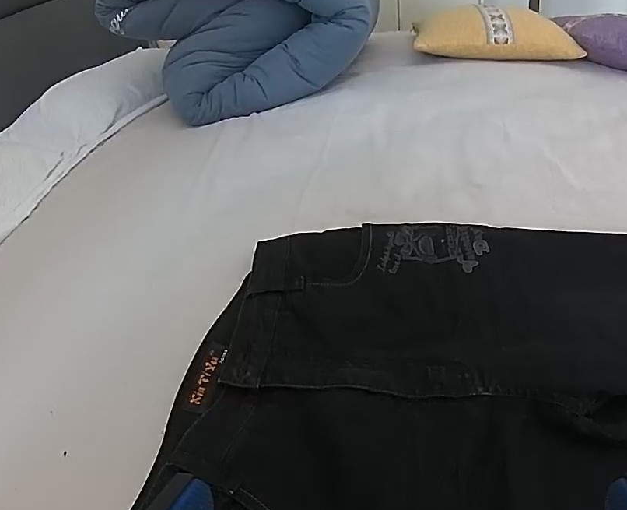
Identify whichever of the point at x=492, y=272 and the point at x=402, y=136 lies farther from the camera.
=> the point at x=402, y=136
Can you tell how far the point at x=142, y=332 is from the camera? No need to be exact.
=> around 46 centimetres
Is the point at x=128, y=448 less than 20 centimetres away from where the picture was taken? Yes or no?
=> no
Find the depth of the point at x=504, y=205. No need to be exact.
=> around 52 centimetres
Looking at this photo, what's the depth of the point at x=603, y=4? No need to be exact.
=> around 266 centimetres
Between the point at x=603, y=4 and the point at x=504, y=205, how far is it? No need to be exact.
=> around 330 centimetres
